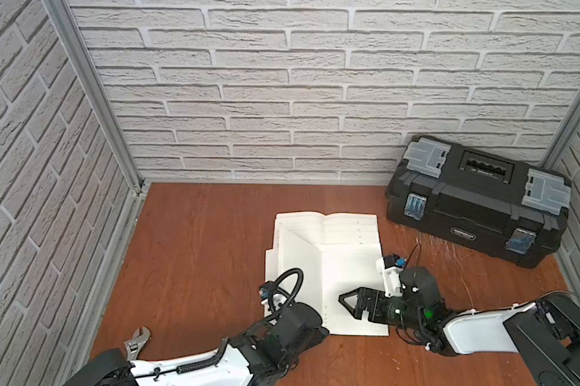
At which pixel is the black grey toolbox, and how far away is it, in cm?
(510, 211), 94.6 cm
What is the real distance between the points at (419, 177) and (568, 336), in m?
0.525
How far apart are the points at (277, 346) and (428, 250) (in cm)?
56.3
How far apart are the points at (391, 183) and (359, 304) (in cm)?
36.6
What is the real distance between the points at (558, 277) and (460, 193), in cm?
33.5
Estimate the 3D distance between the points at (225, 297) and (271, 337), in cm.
35.5
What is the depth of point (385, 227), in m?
1.136
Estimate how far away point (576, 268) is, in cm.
109.4
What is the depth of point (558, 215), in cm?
93.1
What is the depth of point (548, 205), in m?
0.945
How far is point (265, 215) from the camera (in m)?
1.161
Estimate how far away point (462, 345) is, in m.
0.684
